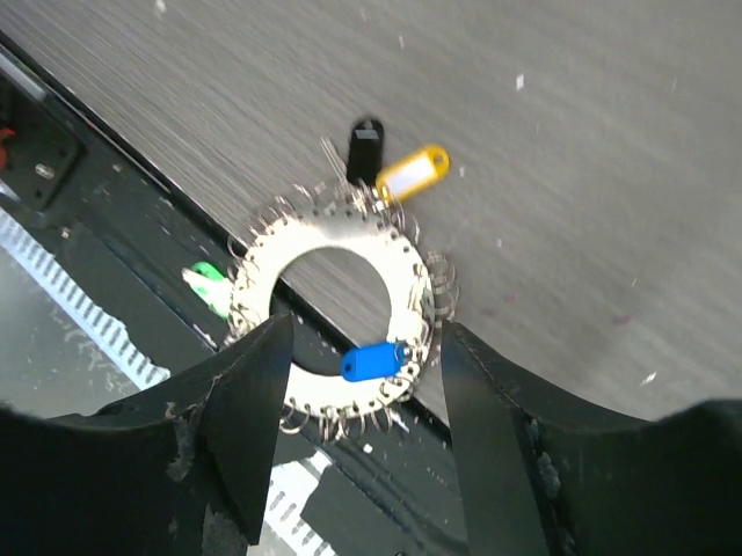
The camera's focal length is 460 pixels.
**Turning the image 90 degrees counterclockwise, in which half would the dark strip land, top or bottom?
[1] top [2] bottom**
2

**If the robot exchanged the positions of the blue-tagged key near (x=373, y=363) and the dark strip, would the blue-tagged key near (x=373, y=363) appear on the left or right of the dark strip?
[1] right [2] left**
2

